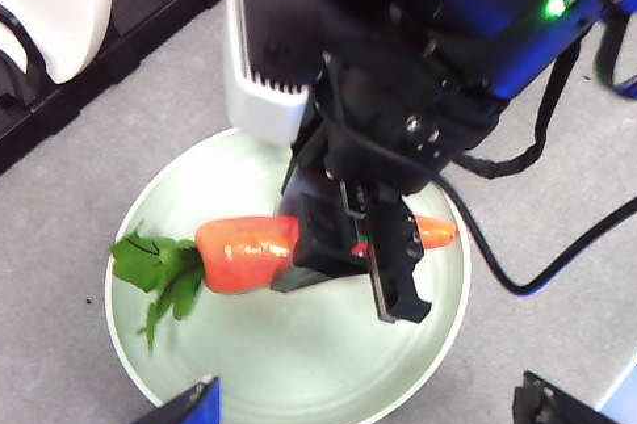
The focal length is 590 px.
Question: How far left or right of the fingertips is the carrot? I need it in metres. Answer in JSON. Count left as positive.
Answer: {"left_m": 0.062}

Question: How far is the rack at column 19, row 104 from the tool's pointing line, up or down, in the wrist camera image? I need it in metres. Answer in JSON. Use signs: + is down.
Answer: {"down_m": -0.038}

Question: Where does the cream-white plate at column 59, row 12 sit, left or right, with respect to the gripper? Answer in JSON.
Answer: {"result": "left"}

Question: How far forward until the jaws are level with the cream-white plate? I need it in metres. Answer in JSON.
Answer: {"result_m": 0.299}

